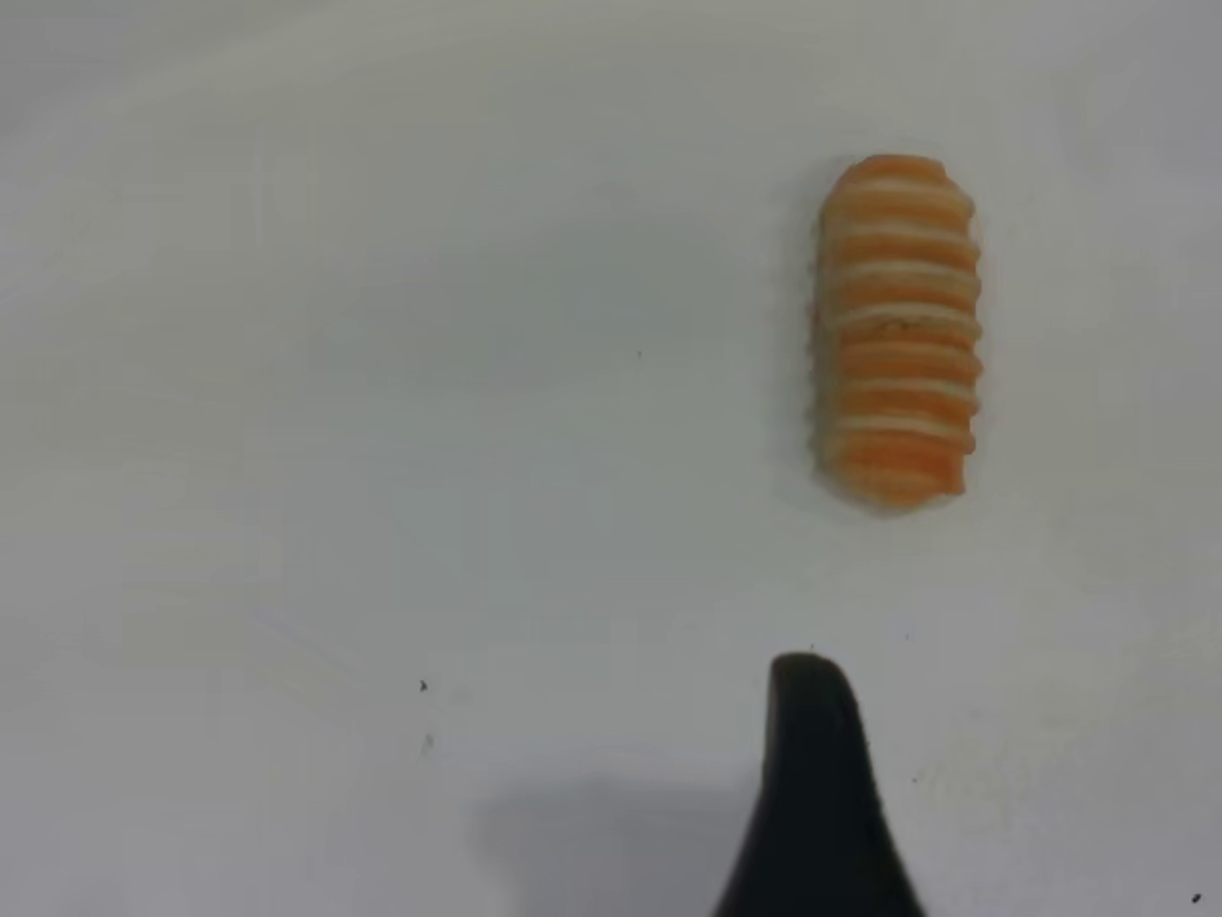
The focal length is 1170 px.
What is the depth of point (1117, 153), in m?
0.523
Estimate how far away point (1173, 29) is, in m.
0.539
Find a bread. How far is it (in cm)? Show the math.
Pixel: (898, 329)
Endpoints: (892, 155), (904, 506)
Apparent size = √((904 − 892)² + (506 − 155)²) = 351 px
True size ≈ 15.0 cm
Distance from the camera = focal length × true size ÷ apparent size = 1170 × 15.0 ÷ 351 = 50.0 cm
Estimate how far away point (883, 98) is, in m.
0.535
